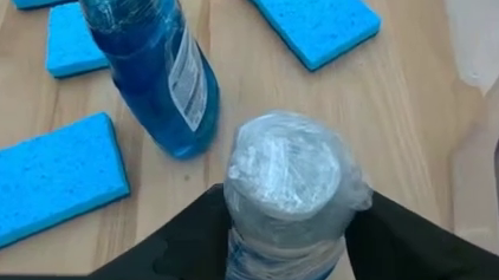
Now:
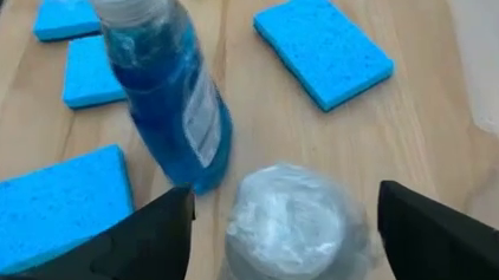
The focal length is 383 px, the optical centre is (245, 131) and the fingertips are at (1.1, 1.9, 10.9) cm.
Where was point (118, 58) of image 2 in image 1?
[97, 23]
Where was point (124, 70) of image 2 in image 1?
[104, 35]
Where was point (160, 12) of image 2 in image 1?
out of view
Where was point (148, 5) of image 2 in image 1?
out of view
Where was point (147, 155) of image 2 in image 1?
[134, 121]
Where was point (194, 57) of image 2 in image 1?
[175, 19]
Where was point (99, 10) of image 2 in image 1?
out of view
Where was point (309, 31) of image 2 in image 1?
out of view
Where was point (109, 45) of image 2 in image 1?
[86, 9]
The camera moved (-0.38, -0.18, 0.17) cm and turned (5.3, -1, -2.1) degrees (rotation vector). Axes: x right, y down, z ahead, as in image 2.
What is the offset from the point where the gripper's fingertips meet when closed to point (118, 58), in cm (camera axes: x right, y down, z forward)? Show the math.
In image 1: (97, 23)
Lens distortion: small
Without the rotation = (97, 23) rotated by (-5.3, 1, 2.1) degrees = (111, 56)
Parallax in x = 111 − 118 = -7 px, too small to triangulate
Depth ≈ 15.7 cm
Right of the camera = (x − centre x) × depth ÷ focal length = (118 − 245) × 15.7 ÷ 383 = -5.2 cm
Down from the camera = (y − centre y) × depth ÷ focal length = (58 − 131) × 15.7 ÷ 383 = -3.0 cm
From the fingertips = (right, down, depth) − fingertips = (-5.2, -3.0, 15.7) − (1.1, 1.9, 10.9) = (-6.3, -4.9, 4.8) cm
Is that point where the fingertips would close? no
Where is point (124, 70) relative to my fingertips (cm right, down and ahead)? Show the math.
In image 1: (104, 35)
Lens distortion: small
Without the rotation = (104, 35) rotated by (-5.3, 1, 2.1) degrees = (117, 68)
Parallax in x = 117 − 124 = -7 px, too small to triangulate
Depth ≈ 16.0 cm
Right of the camera = (x − centre x) × depth ÷ focal length = (124 − 245) × 16.0 ÷ 383 = -5.1 cm
Down from the camera = (y − centre y) × depth ÷ focal length = (70 − 131) × 16.0 ÷ 383 = -2.5 cm
From the fingertips = (right, down, depth) − fingertips = (-5.1, -2.5, 16.0) − (1.1, 1.9, 10.9) = (-6.2, -4.4, 5.1) cm
Is that point where the fingertips would close? no
